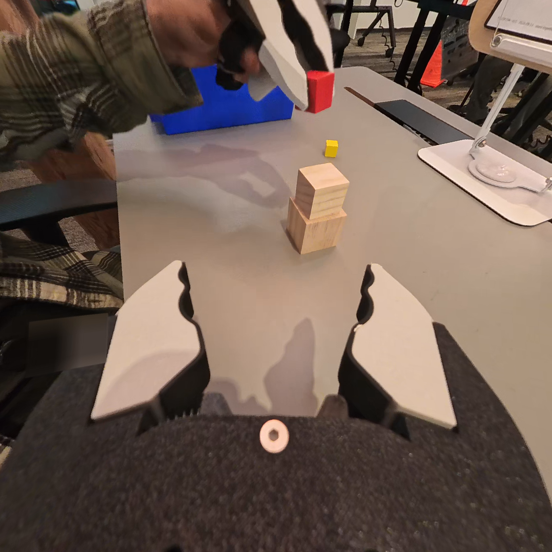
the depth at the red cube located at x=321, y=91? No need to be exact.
8 inches
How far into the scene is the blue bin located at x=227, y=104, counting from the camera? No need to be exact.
17 inches
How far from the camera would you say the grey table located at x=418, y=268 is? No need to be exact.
11 inches
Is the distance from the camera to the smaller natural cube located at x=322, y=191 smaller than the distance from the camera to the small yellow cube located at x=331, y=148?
yes
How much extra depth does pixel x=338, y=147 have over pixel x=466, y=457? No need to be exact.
16 inches
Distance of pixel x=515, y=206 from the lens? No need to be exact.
14 inches
